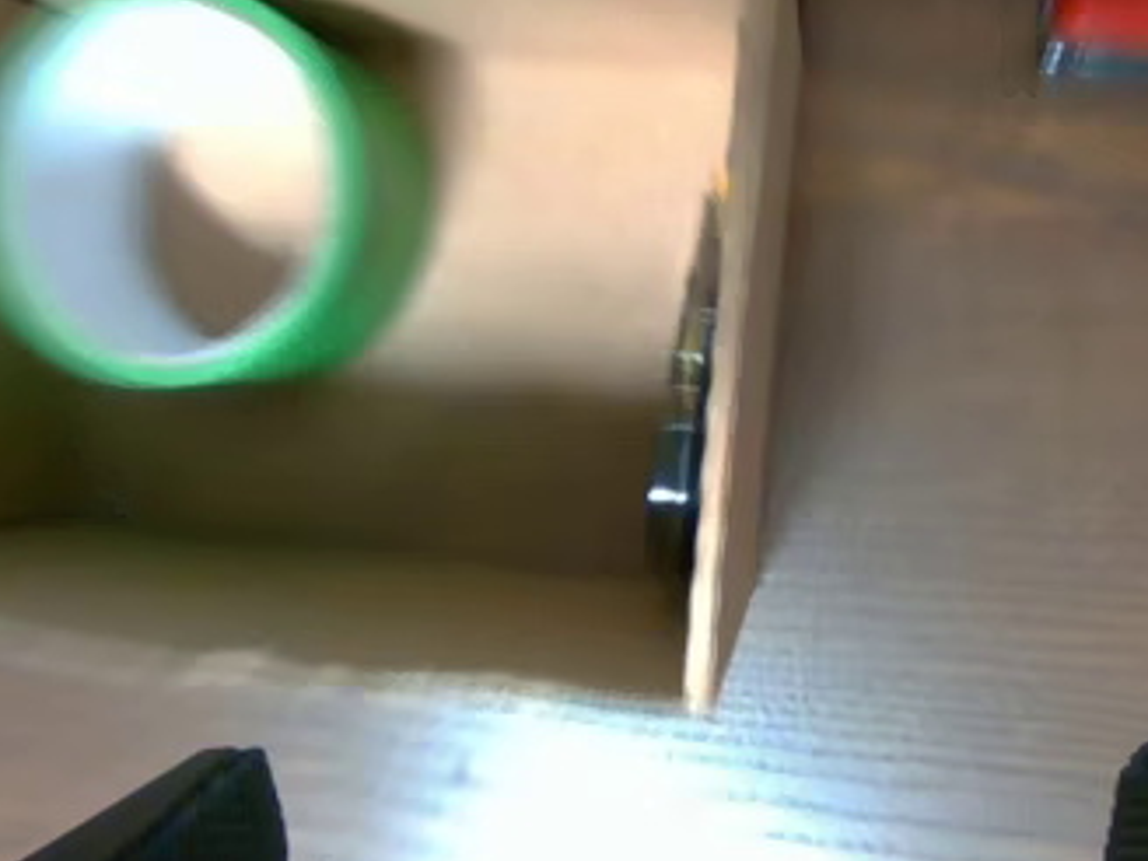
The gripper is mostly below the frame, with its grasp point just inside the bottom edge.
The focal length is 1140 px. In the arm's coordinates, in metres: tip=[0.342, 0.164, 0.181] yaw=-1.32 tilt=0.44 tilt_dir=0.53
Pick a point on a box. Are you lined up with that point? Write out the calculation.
Box: pixel (369, 523)
Going straight down, the gripper lands at: (792, 549)
Offset right in the image ≈ -0.112 m
Offset up in the image ≈ 0.004 m
Image right, in the arm's axes = (cos(yaw), sin(yaw)) = (cos(-1.32), sin(-1.32)) = (0.248, -0.969)
Image up, in the arm's axes = (-sin(yaw), cos(yaw)) = (0.969, 0.248)
Move = offset right × image right + offset up × image up = -0.112 × (0.248, -0.969) + 0.004 × (0.969, 0.248) = (-0.024, 0.110) m
New position = tip + move = (0.342, 0.164) + (-0.024, 0.110) = (0.318, 0.274) m
Length of the move = √((-0.024)² + 0.110²) = 0.113 m
Lined up (within 0.02 m)? 0.113 ≥ 0.02, so no
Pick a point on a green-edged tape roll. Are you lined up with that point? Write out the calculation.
Green-edged tape roll: pixel (159, 54)
Going straight down, the gripper lands at: (792, 549)
Offset right in the image ≈ -0.148 m
Offset up in the image ≈ 0.117 m
Image right, in the arm's axes = (cos(yaw), sin(yaw)) = (cos(-1.32), sin(-1.32)) = (0.248, -0.969)
Image up, in the arm's axes = (-sin(yaw), cos(yaw)) = (0.969, 0.248)
Move = offset right × image right + offset up × image up = -0.148 × (0.248, -0.969) + 0.117 × (0.969, 0.248) = (0.077, 0.172) m
New position = tip + move = (0.342, 0.164) + (0.077, 0.172) = (0.419, 0.336) m
Length of the move = √(0.077² + 0.172²) = 0.188 m
Lined up (within 0.02 m)? 0.188 ≥ 0.02, so no
